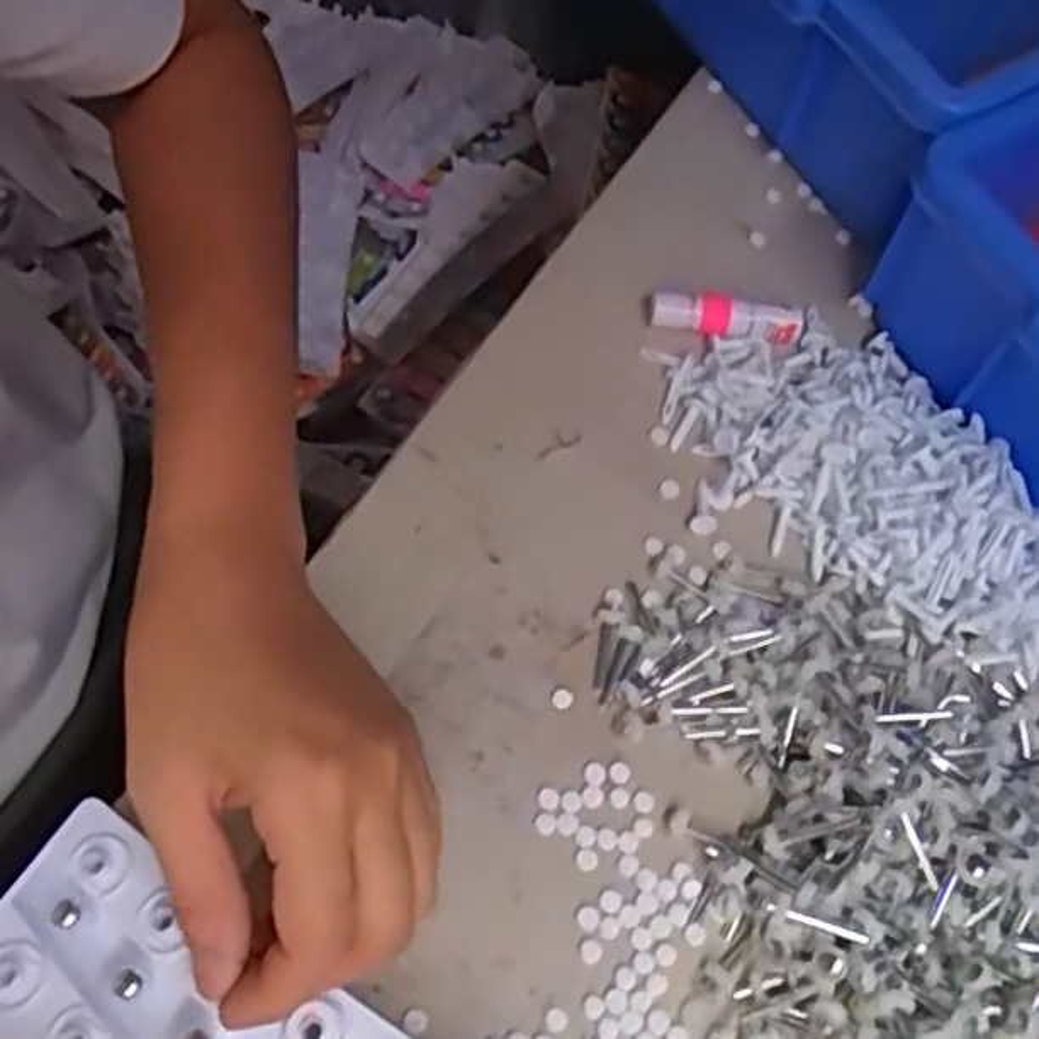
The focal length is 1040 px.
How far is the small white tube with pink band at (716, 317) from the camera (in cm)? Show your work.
Edge pixels: (648, 302), (802, 330)
Physical size ≈ 6.9 cm
Size in the image = √((802 - 648)² + (330 - 302)²) = 157 px
Depth = focal length × physical size / size in the image = 1040 × 6.9 / 157 = 45.7 cm
